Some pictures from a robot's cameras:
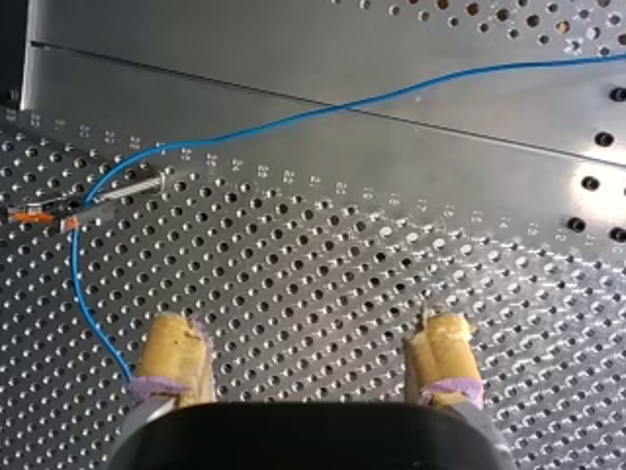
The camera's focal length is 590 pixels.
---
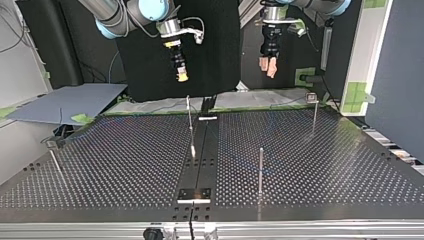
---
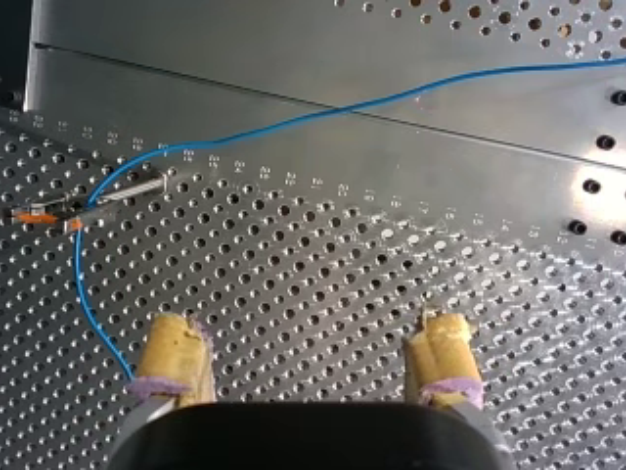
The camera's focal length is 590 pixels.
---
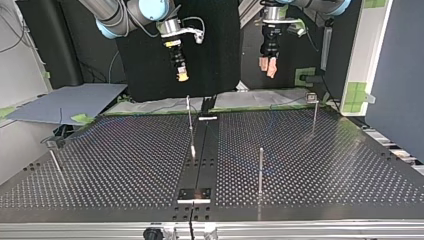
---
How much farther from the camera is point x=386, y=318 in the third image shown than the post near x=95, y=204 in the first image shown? 12.7 cm
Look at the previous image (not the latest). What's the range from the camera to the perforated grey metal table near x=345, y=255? 44.6 cm
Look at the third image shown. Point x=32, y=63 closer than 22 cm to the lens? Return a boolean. False
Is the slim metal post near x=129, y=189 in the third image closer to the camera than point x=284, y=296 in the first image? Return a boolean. True
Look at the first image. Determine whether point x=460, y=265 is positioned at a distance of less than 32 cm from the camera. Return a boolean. False
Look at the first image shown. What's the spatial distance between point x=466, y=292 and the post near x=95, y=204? 26.9 cm
